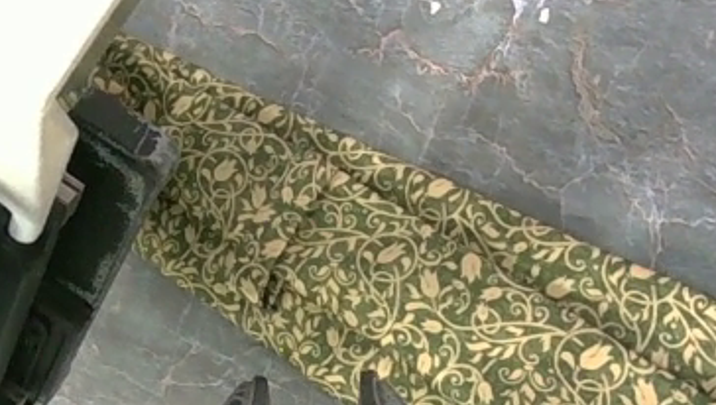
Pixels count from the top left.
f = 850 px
The surface at <435, 79> sits 24.4 cm from the camera.
From the lens, the surface at <221, 57> is about 27.5 cm away.
The surface at <585, 50> is at a depth of 22.9 cm.
The depth at the surface at <657, 6> is 22.4 cm.
The surface at <396, 286> lies at roughly 22.7 cm from the camera.
